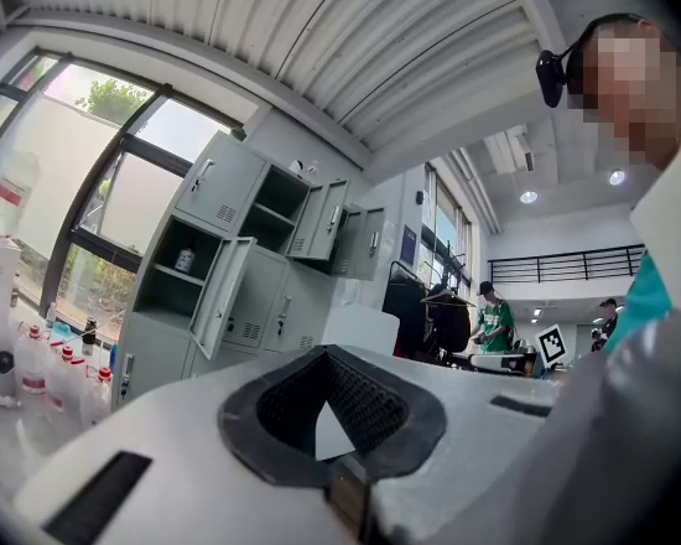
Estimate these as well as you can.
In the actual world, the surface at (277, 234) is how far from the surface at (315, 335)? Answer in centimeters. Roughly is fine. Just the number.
66
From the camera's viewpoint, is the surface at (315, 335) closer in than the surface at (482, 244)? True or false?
true
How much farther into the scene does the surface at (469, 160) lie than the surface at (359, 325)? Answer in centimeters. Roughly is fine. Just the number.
245
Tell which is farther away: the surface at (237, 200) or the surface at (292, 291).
surface at (292, 291)
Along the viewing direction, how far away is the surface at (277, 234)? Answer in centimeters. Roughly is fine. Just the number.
114
